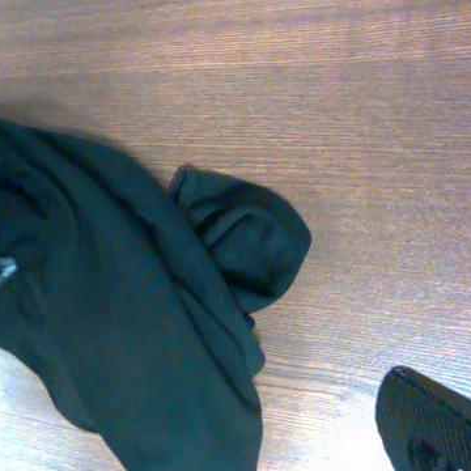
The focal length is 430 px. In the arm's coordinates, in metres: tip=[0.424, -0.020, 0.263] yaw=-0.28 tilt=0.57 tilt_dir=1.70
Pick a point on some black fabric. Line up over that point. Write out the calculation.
Black fabric: at (152, 267)
Going straight down, the gripper lands at: (259, 305)
Offset right in the image ≈ -0.088 m
Offset up in the image ≈ 0.031 m
Image right, in the arm's axes = (cos(yaw), sin(yaw)) = (cos(-0.28), sin(-0.28)) = (0.961, -0.276)
Image up, in the arm's axes = (-sin(yaw), cos(yaw)) = (0.276, 0.961)
Move = offset right · image right + offset up · image up = -0.088 · (0.961, -0.276) + 0.031 · (0.276, 0.961) = (-0.076, 0.054) m
New position = tip + move = (0.424, -0.020) + (-0.076, 0.054) = (0.348, 0.034) m
Length of the move = √((-0.076)² + 0.054²) = 0.093 m
Lined up before the move (within 0.02 m)? 0.093 ≥ 0.02, so no
